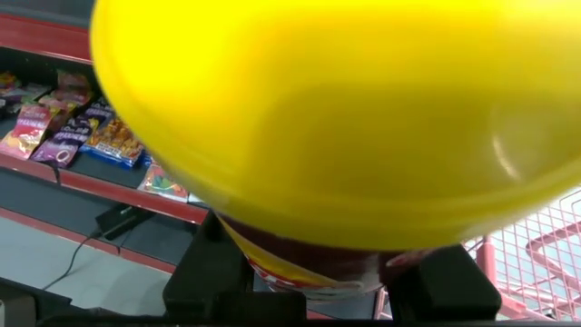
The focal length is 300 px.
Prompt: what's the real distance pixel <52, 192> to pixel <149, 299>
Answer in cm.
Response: Best guess: 56.9 centimetres.

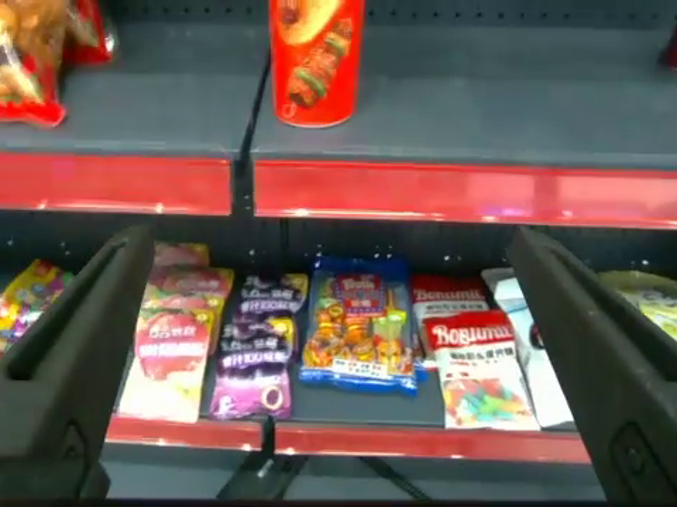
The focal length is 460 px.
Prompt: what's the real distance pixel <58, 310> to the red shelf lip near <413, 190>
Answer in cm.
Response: Best guess: 27.2 centimetres.

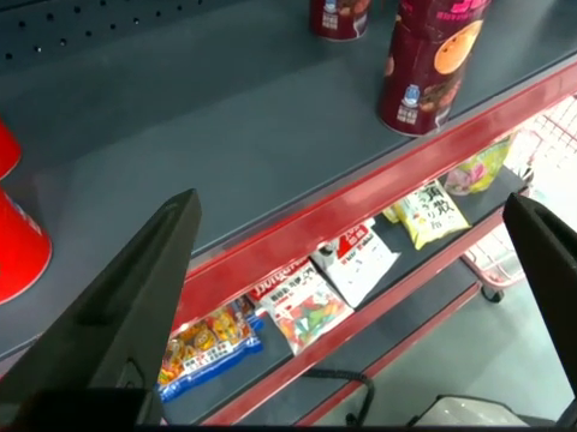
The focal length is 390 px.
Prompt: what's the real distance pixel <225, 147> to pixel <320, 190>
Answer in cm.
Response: Best guess: 9.4 centimetres.

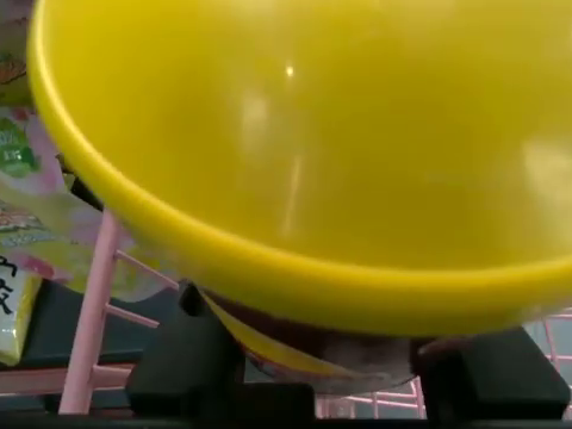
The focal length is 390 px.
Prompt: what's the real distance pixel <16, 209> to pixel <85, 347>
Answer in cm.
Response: Best guess: 17.1 centimetres.

